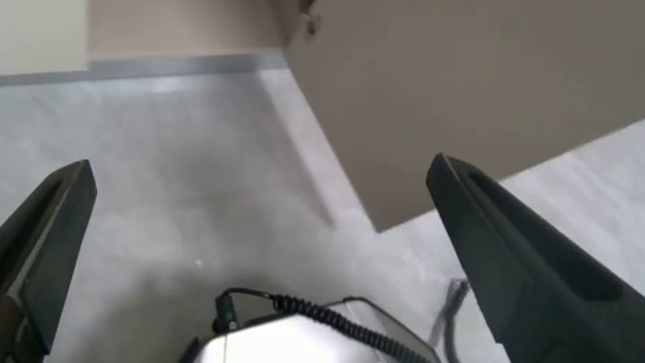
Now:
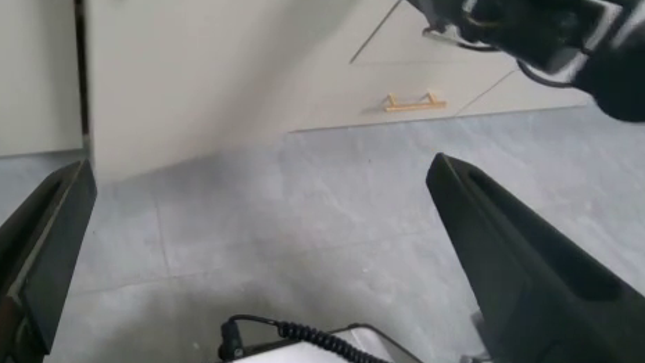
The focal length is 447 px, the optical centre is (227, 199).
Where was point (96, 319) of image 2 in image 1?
[102, 237]
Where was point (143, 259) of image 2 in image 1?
[146, 184]
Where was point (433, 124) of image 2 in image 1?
hidden
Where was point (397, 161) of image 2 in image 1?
hidden
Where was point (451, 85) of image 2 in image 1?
hidden
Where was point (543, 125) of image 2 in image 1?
hidden
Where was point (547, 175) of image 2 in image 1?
hidden
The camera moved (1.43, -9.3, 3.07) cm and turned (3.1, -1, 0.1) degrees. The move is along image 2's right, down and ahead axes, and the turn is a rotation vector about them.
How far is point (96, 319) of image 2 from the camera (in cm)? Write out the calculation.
Same point in image 1: (102, 237)
Lens distortion: small
Without the rotation = (102, 237) rotated by (-3.1, 1, -0.1) degrees = (110, 261)
Parallax in y = 261 - 319 = -58 px
Pixels from centre = 261 - 199 = 62 px
Depth = (focal length × move down - pixels from centre × move ahead) / parallax = (447 × (-9.3) - 62 × 3.07) / (-58) = (-4157.1 - 190.34) / (-58) = -4347.44 / (-58) = 75.0 cm
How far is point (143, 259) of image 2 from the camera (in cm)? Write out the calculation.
Same point in image 1: (146, 184)
Lens distortion: small
Without the rotation = (146, 184) rotated by (-3.1, 1, -0.1) degrees = (154, 208)
Parallax in y = 208 - 259 = -51 px
Pixels from centre = 208 - 199 = 9 px
Depth = (focal length × move down - pixels from centre × move ahead) / parallax = (447 × (-9.3) - 9 × 3.07) / (-51) = (-4157.1 - 27.63) / (-51) = -4184.73 / (-51) = 82.1 cm
